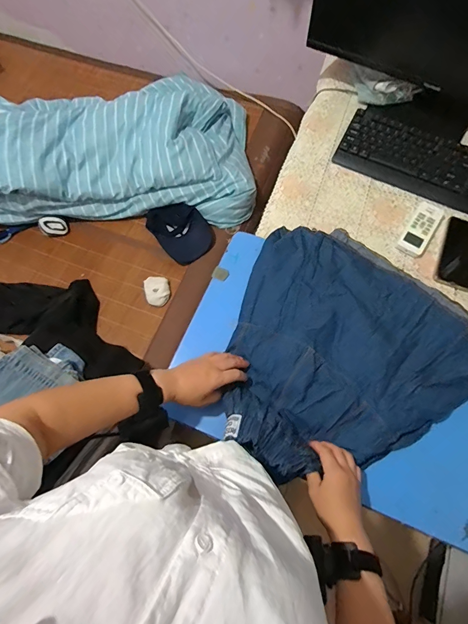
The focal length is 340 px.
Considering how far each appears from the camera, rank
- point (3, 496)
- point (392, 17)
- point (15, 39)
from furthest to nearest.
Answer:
point (15, 39), point (392, 17), point (3, 496)

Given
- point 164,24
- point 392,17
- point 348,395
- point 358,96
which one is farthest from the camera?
point 164,24

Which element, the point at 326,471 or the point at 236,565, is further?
the point at 326,471

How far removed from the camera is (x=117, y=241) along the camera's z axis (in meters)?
1.139

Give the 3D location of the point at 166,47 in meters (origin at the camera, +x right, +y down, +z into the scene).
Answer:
(-0.267, -1.047, 1.337)

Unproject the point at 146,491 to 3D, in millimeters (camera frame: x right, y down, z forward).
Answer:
(-60, 123, 232)

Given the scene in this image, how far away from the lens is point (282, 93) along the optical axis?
1.285 metres

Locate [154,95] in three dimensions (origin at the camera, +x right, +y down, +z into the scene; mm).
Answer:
(-262, -715, 1117)

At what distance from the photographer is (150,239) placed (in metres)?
1.119

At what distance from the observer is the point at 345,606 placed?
0.378 meters

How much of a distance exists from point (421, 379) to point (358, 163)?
1.694 feet

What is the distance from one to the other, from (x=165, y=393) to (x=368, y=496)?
36.7cm

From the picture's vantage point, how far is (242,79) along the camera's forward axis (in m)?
1.324

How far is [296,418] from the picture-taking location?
1.803 ft

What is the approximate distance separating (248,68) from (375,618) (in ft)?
5.097

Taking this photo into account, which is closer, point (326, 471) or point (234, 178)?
point (326, 471)

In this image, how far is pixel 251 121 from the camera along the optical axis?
1.271 m

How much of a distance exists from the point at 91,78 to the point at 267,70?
76.2 cm

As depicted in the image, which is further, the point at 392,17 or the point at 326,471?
the point at 392,17

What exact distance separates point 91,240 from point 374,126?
0.911m

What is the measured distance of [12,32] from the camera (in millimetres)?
1467

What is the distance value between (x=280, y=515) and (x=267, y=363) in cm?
28.9

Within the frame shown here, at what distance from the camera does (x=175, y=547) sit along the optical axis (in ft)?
0.688
